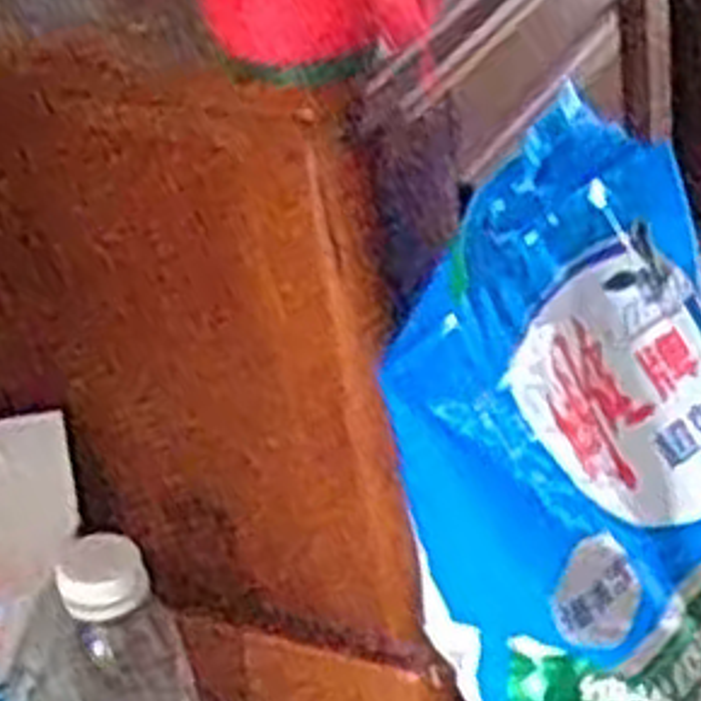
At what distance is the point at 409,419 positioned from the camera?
2.186ft

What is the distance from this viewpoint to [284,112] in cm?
65.0

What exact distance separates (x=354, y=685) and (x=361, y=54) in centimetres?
33.3

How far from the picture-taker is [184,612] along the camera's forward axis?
2.786 feet

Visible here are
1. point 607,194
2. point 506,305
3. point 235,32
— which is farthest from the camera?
point 607,194

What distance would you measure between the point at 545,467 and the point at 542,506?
0.69 inches

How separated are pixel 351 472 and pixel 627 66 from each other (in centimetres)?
32.2

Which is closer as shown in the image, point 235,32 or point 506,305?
point 235,32

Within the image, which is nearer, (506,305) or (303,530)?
(506,305)

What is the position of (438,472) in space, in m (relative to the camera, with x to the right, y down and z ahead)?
(0.037, 0.052, 0.685)

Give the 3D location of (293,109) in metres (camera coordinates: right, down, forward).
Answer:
(-0.022, -0.095, 0.650)

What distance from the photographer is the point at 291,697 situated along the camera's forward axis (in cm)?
83.3

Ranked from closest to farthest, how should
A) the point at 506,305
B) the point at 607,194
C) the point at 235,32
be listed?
the point at 235,32
the point at 506,305
the point at 607,194

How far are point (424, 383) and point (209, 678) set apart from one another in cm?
25.9

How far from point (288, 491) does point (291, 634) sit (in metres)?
0.076

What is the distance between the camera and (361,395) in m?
0.757

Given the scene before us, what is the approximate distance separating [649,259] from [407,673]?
0.772 feet

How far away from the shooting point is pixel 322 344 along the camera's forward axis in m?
0.744

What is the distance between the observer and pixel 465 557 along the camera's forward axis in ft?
2.331

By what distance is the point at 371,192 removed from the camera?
69.5 cm

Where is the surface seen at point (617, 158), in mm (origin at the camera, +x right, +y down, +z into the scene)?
(129, -93, 781)

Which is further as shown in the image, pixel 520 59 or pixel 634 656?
pixel 520 59

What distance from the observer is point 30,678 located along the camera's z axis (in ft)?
2.836
